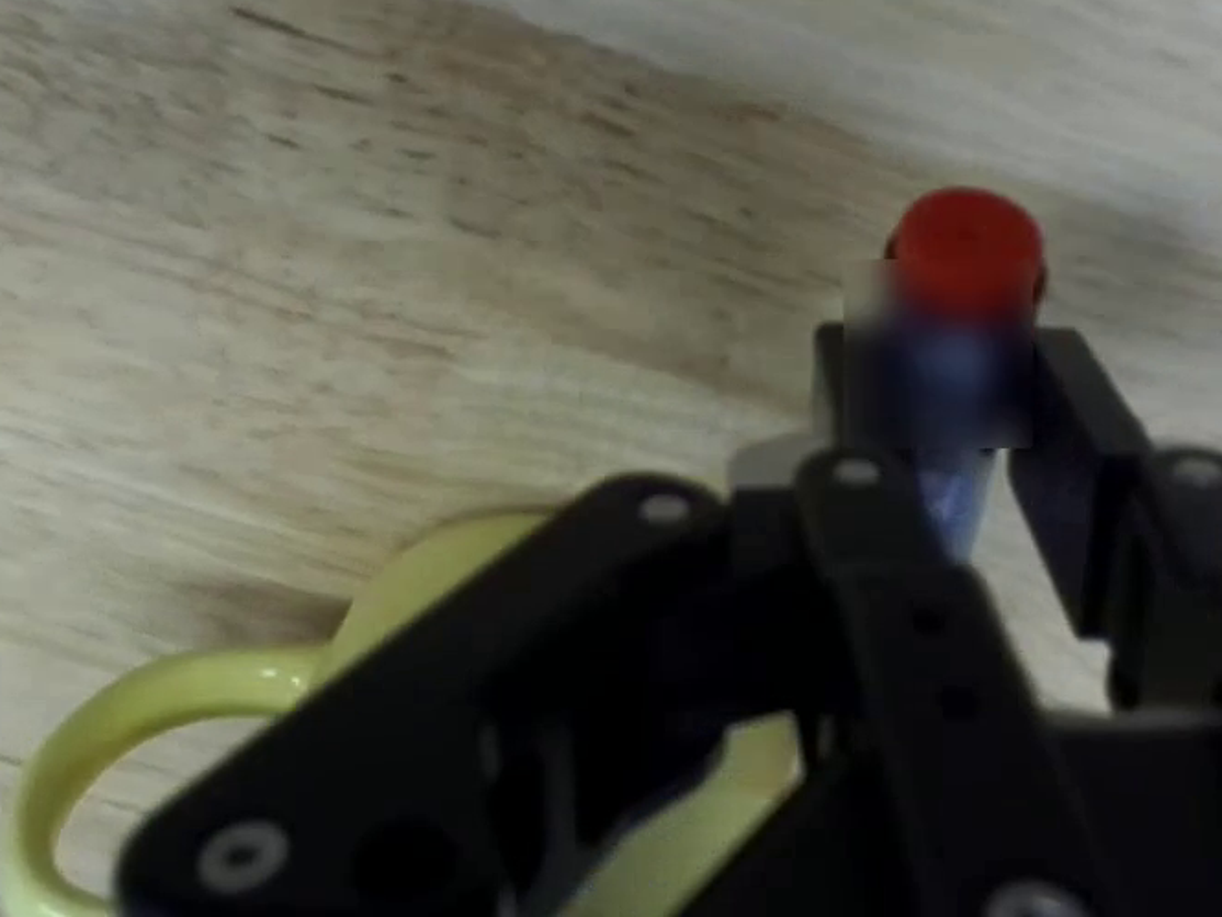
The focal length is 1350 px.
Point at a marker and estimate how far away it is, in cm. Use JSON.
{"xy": [965, 249], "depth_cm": 16.1}
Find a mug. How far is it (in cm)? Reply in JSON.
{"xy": [214, 684], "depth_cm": 23.2}
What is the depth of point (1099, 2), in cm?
18.8
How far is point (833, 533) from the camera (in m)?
0.118
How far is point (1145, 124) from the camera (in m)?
0.196
